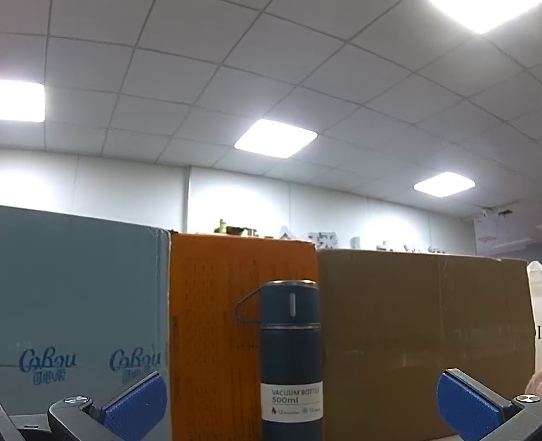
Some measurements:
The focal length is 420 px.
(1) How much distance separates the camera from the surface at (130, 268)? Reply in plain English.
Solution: It's 1.3 feet away.
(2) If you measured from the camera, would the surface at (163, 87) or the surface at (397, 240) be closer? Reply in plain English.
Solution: The nearer one is the surface at (163, 87).
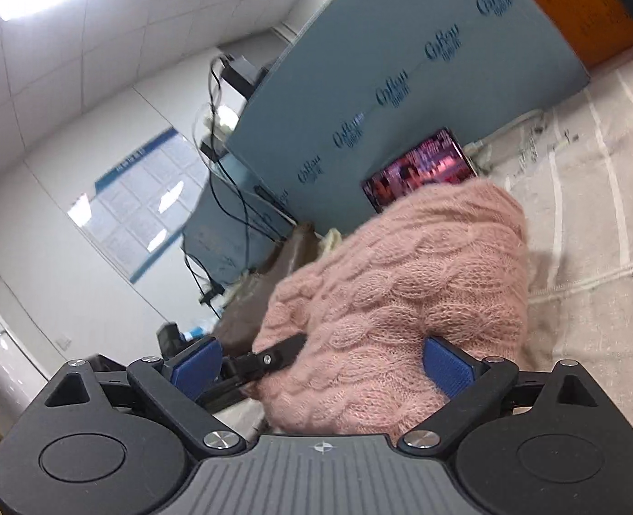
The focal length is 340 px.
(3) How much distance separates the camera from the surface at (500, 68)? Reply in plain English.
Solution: It's 1.0 feet away.
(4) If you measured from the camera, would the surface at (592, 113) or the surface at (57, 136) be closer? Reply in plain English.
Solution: The nearer one is the surface at (592, 113).
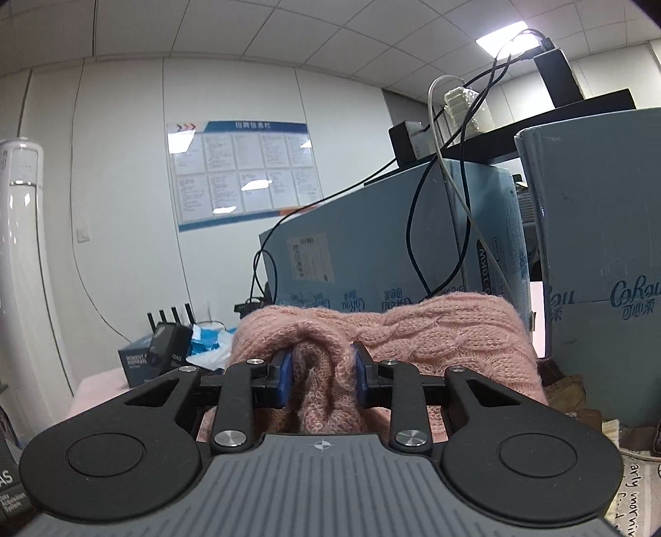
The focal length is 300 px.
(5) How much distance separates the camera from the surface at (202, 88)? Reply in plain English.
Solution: It's 6.6 feet away.
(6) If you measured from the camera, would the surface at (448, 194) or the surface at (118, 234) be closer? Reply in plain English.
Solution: The nearer one is the surface at (448, 194).
